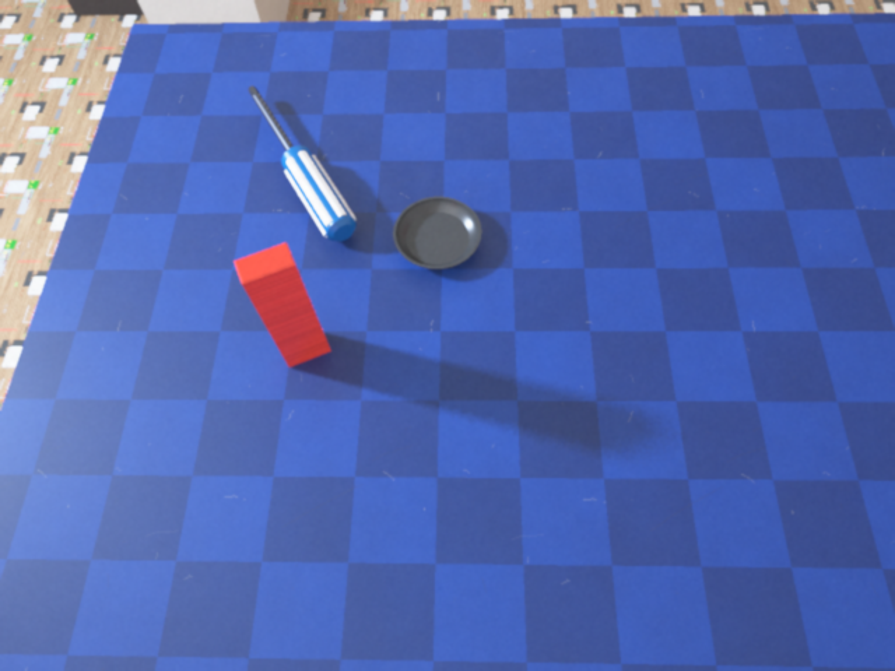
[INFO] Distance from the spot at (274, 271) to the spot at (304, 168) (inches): 5.7 in
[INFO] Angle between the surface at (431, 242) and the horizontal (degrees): 0 degrees
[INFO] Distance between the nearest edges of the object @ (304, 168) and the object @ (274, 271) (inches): 2.4 in
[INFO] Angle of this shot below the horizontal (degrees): 62 degrees
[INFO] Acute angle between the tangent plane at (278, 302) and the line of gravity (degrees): 0 degrees
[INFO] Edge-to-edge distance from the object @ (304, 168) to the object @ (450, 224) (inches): 0.9 in
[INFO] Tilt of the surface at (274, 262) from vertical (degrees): 89 degrees
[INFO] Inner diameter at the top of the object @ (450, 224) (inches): 2.0 in
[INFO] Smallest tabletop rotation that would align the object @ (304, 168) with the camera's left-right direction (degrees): 60 degrees
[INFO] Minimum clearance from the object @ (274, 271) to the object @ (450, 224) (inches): 2.6 in
